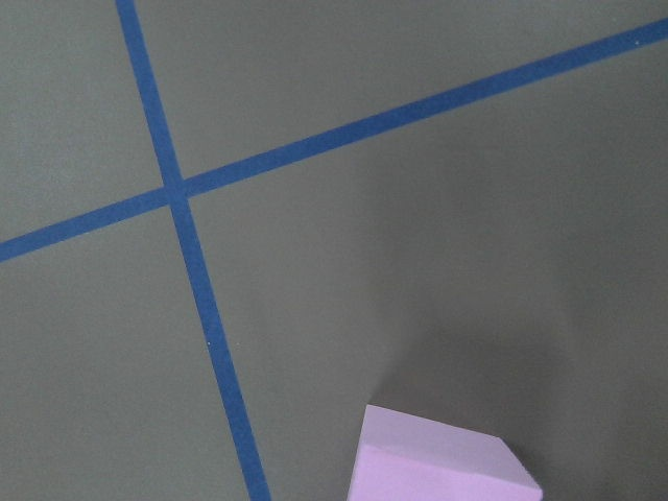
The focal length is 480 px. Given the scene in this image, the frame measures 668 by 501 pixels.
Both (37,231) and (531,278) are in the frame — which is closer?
(531,278)

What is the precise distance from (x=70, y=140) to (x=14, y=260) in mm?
71

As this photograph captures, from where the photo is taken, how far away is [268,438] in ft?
0.772

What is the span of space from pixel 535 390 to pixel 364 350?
0.080 metres

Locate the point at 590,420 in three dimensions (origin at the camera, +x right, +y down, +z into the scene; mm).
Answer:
(116, 76, 219)

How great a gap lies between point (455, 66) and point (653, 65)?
0.301 feet

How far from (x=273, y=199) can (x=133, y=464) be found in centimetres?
15.0

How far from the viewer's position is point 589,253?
0.224m

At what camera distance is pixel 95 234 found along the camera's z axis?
253mm

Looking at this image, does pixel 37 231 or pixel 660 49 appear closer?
pixel 660 49

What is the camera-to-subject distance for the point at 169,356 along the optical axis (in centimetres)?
24.4

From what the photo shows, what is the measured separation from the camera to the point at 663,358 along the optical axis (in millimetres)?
217

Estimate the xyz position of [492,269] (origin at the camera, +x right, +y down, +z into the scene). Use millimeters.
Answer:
(75, 8, 228)

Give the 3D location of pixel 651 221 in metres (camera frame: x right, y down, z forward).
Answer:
(0.146, -0.014, 0.222)

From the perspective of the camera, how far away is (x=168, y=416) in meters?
0.242

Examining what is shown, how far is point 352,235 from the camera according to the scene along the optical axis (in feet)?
0.779

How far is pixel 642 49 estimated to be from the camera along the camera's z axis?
228mm

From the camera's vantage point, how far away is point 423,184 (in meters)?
0.235

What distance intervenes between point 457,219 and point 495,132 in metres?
0.046

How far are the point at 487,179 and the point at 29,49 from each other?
0.256 meters

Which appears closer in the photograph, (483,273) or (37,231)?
(483,273)
